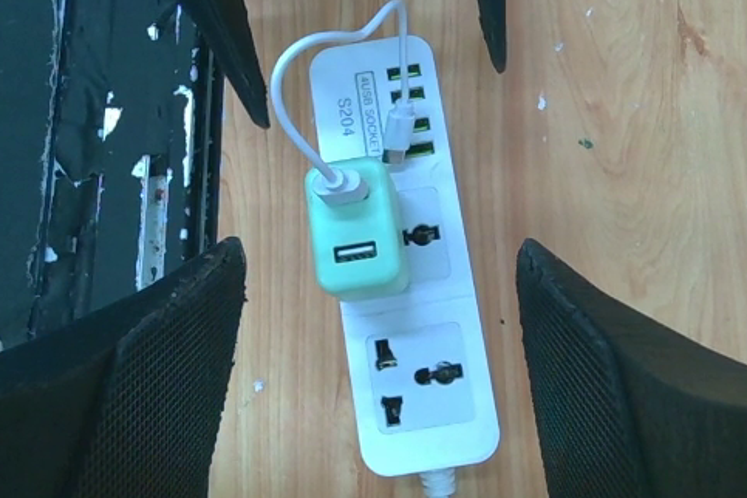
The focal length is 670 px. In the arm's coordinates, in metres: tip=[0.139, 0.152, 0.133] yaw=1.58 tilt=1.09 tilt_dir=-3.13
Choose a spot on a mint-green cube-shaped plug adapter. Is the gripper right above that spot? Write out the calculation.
Mint-green cube-shaped plug adapter: pixel (359, 254)
Where the gripper would land: (386, 272)
Gap right in the picture ≈ -0.008 m
Gap up in the picture ≈ 0.006 m
Picture right, in the arm's axes = (cos(yaw), sin(yaw)) = (cos(1.58), sin(1.58)) = (-0.009, 1.000)
Picture up, in the arm's axes = (-sin(yaw), cos(yaw)) = (-1.000, -0.009)
Move = gap right × picture right + gap up × picture up = -0.008 × (-0.009, 1.000) + 0.006 × (-1.000, -0.009) = (-0.006, -0.008) m
New position = tip + move = (0.139, 0.152) + (-0.006, -0.008) = (0.133, 0.144) m
Length of the move = √((-0.006)² + (-0.008)²) = 0.010 m
Lined up (within 0.02 m)? 0.010 < 0.02, so yes
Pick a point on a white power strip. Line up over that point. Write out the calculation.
White power strip: pixel (413, 331)
Where the gripper would land: (386, 272)
Gap right in the picture ≈ 0.008 m
Gap up in the picture ≈ -0.017 m
Picture right, in the arm's axes = (cos(yaw), sin(yaw)) = (cos(1.58), sin(1.58)) = (-0.009, 1.000)
Picture up, in the arm's axes = (-sin(yaw), cos(yaw)) = (-1.000, -0.009)
Move = gap right × picture right + gap up × picture up = 0.008 × (-0.009, 1.000) + (-0.017) × (-1.000, -0.009) = (0.017, 0.008) m
New position = tip + move = (0.139, 0.152) + (0.017, 0.008) = (0.156, 0.160) m
Length of the move = √(0.017² + 0.008²) = 0.019 m
Already lined up (within 0.02 m)? 0.019 < 0.02, so yes
